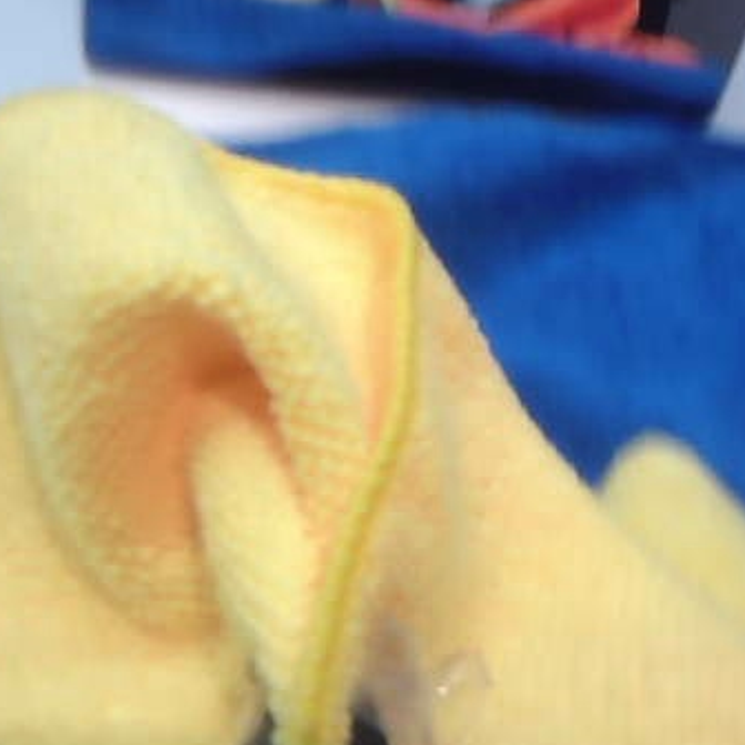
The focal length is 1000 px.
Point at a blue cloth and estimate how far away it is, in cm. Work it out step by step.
Position in the image: (154, 18)
Edges: (86, 13), (724, 75)
Size in the image = √((724 - 86)² + (75 - 13)²) = 641 px
Physical size ≈ 19.4 cm
Depth = focal length · physical size / size in the image = 1000 · 19.4 / 641 = 30.3 cm
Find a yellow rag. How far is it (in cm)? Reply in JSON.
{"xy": [182, 462], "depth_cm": 12.4}
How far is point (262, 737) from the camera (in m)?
0.087
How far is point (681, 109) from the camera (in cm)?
32.3
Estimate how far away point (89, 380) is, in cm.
11.8
